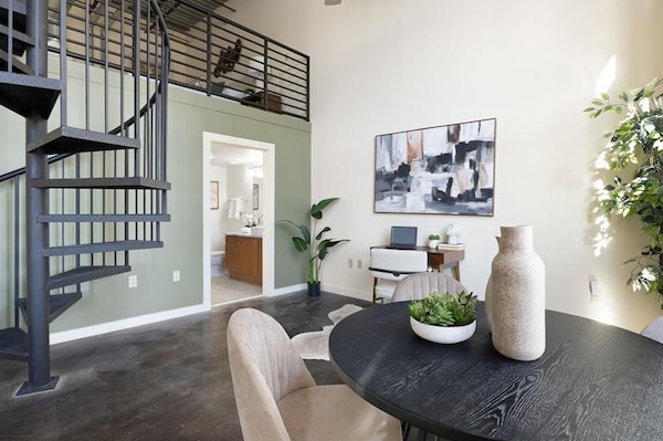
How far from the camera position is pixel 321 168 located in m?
5.00

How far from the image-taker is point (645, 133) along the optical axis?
2291 mm

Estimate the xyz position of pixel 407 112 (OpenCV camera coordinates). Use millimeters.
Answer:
(913, -1303, 4093)

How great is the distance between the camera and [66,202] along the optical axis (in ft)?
10.0

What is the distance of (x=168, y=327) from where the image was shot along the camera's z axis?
3.44 metres

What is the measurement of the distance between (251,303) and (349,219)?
5.46 ft

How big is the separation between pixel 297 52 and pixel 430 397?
16.4ft

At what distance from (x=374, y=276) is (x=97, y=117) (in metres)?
3.18

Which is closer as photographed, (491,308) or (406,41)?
(491,308)

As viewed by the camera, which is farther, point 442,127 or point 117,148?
point 442,127

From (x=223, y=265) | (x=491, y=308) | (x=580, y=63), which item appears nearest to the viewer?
(x=491, y=308)

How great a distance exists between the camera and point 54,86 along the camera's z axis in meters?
1.67

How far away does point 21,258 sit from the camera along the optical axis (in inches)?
113

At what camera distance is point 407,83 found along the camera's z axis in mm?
4088

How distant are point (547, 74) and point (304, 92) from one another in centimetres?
325

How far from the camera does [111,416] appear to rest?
1989mm

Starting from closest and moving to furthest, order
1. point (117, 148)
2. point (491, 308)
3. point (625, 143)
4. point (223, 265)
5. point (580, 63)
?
point (491, 308) < point (117, 148) < point (625, 143) < point (580, 63) < point (223, 265)

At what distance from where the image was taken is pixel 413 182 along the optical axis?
159 inches

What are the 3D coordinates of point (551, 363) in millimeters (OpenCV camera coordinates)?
(650, 419, 1004)

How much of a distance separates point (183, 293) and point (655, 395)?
3.87 metres

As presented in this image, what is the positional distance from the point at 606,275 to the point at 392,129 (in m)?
2.61

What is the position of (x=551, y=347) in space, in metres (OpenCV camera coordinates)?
(0.72, 0.42, 1.12)
